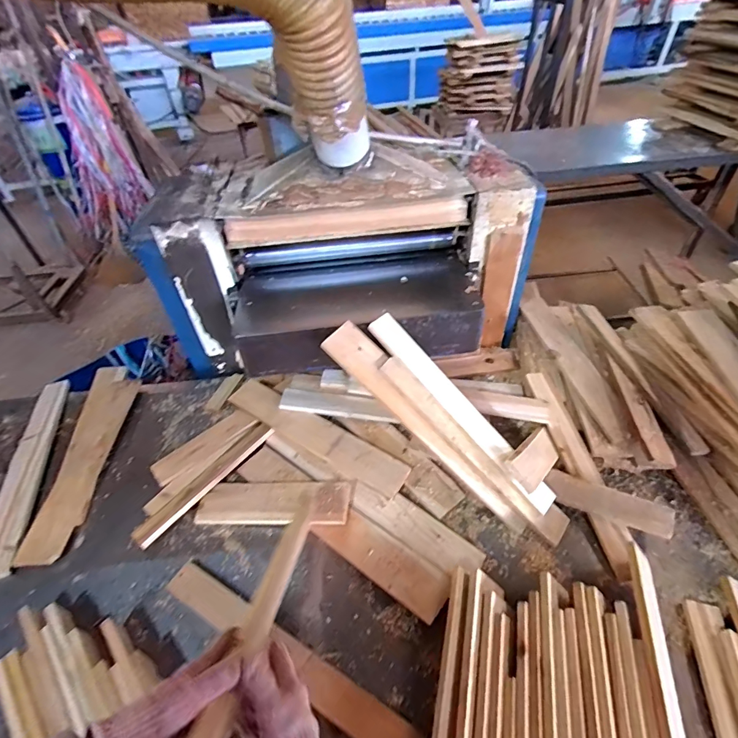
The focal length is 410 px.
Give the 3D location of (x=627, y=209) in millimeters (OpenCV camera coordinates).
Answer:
(1446, -894, 2284)

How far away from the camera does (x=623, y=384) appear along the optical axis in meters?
0.915

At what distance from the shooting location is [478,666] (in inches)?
23.01

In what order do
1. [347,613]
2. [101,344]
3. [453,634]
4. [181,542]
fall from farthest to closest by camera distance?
[101,344] → [181,542] → [347,613] → [453,634]

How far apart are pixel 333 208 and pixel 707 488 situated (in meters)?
0.932

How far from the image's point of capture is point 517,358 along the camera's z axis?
1.087 meters

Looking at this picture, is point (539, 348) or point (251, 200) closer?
point (251, 200)

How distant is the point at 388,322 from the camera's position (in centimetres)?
82.2

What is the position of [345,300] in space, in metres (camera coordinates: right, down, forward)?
(-0.053, -0.155, 0.915)

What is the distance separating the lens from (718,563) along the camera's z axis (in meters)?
0.715

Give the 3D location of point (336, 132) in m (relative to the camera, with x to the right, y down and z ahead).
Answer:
(-0.056, -0.403, 0.695)

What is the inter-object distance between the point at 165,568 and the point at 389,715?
465 mm

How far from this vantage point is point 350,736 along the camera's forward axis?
1.892 ft

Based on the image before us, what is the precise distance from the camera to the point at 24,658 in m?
0.626

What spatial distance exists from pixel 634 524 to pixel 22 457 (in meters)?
1.322

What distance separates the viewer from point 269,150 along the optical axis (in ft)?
3.150

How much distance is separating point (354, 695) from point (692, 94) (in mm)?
2005

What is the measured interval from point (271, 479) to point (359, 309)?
1.351 feet

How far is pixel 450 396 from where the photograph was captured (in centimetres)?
79.9

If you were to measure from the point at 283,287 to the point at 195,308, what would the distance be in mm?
213

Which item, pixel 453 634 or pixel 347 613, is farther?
pixel 347 613

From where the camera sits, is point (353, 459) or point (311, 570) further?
point (353, 459)

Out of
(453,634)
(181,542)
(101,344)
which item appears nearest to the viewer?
(453,634)
